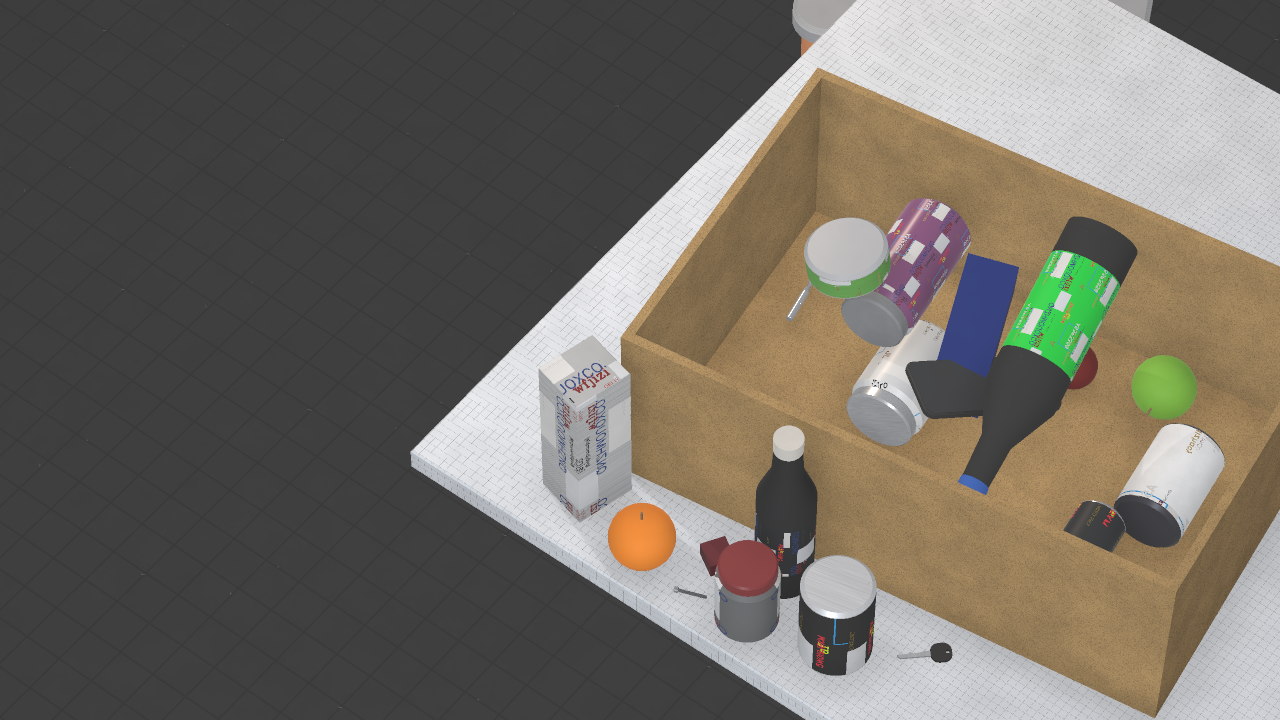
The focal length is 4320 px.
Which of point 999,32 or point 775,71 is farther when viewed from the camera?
point 775,71

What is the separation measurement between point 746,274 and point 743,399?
0.308m

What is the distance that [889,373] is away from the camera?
14.296 ft

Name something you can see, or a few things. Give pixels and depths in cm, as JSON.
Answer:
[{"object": "jar", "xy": [891, 390], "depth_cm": 434.9}, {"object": "box", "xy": [585, 428], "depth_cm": 423.1}]

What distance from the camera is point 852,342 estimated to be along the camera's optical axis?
448.1 cm

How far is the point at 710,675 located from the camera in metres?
5.351

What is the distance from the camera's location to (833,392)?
444.3 cm

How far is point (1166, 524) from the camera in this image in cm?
427.8

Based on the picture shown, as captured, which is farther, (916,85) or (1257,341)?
(916,85)

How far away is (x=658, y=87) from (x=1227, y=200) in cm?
147.3

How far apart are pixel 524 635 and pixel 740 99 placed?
91.9cm

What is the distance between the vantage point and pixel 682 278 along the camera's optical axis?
427.7 cm

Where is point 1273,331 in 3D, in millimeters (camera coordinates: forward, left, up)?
(4326, -634, 29)

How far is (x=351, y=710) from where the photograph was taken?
5.323 meters

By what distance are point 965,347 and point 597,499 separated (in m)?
0.399

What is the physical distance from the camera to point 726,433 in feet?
13.911

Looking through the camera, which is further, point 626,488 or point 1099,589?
point 626,488

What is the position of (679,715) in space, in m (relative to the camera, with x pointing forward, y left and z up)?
(5.317, -0.049, -0.437)
